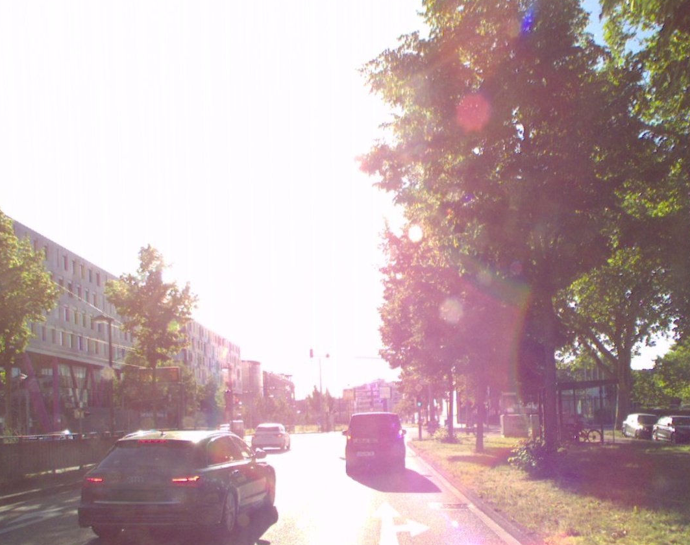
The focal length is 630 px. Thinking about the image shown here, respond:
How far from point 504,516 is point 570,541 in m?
2.32

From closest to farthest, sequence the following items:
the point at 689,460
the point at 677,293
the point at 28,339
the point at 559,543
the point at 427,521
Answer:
the point at 559,543 < the point at 427,521 < the point at 689,460 < the point at 28,339 < the point at 677,293

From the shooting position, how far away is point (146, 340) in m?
23.9

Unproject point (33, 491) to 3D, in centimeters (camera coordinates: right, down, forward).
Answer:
(-687, 477, 1368)

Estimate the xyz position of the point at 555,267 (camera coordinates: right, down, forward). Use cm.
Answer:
(456, -7, 1359)

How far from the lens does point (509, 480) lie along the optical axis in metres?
13.1

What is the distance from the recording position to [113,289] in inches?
971

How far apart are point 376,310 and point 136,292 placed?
14.8 m

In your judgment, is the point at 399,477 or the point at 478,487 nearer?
the point at 478,487

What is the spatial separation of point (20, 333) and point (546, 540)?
13.5m

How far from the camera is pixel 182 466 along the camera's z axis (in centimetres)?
716

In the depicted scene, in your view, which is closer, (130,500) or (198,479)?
(130,500)

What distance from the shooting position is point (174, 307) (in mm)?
24759

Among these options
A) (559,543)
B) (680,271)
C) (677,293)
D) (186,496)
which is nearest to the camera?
(559,543)

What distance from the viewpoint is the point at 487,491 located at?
11643 mm

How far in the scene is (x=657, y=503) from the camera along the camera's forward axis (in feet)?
27.9

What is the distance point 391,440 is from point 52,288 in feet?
30.4

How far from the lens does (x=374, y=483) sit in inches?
614

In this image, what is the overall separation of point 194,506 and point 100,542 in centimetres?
106

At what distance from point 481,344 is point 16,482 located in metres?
14.1

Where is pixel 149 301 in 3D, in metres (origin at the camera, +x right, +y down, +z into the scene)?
(-6.97, 1.14, 23.59)

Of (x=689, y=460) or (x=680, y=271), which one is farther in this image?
(x=680, y=271)

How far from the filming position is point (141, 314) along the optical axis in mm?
23940
